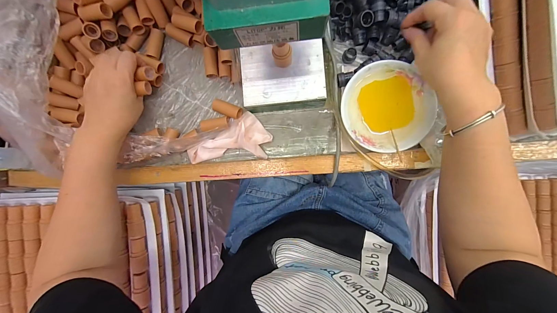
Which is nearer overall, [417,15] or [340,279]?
[340,279]

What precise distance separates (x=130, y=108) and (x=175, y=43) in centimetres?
14.3

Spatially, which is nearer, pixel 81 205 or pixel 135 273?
pixel 81 205

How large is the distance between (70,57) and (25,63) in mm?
79

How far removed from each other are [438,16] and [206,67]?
0.322m

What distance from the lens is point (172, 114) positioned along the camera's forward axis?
0.409 meters

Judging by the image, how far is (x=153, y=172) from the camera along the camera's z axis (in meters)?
0.389

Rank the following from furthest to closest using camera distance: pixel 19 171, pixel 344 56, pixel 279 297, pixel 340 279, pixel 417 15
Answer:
pixel 19 171
pixel 344 56
pixel 417 15
pixel 340 279
pixel 279 297

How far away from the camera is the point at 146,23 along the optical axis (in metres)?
0.390

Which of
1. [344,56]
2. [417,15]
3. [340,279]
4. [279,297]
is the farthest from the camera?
[344,56]

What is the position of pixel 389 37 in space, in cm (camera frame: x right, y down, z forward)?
(17.1, -18.3, 36.6)

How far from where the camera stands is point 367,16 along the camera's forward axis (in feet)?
1.126

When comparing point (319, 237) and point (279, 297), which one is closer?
point (279, 297)

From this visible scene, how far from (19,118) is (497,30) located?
2.064ft

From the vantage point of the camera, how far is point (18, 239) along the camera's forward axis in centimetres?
40.1

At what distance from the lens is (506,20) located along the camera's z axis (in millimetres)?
305

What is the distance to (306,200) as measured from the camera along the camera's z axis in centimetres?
45.5

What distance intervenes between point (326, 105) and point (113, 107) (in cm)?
31.2

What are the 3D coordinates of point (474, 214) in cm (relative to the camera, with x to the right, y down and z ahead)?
(22.5, 6.7, 27.1)

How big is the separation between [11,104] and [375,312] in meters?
0.469

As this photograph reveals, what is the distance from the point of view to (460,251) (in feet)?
0.926

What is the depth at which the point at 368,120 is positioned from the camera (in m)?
0.367

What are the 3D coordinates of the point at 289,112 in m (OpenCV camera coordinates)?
(0.019, -0.072, 0.394)
